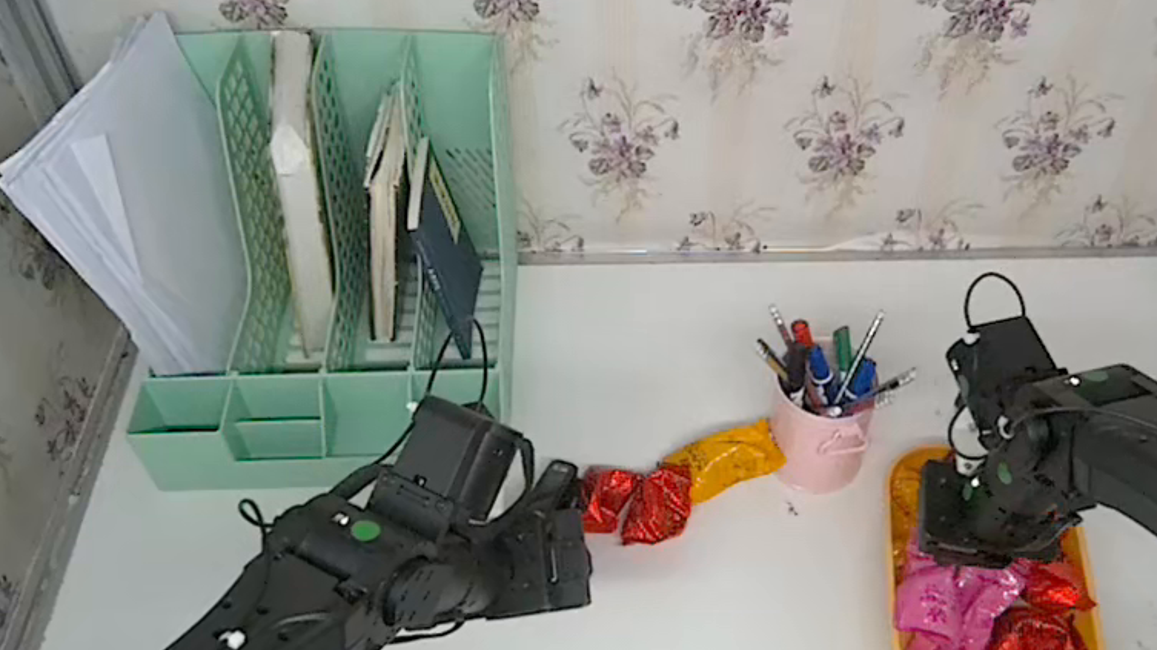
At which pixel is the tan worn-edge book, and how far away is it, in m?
(383, 177), 1.001 m
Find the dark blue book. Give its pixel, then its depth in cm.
(443, 240), 112.7 cm
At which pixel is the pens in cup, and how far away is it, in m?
(839, 380), 1.014 m
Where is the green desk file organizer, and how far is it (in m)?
(367, 189), 0.999 m
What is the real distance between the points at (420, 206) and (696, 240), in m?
0.363
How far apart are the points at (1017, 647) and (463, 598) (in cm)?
47.1
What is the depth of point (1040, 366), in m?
0.762
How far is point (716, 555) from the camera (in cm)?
102.6
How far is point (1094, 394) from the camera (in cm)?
68.4
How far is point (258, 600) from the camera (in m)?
0.531
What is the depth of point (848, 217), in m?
1.251
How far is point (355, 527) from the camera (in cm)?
58.9
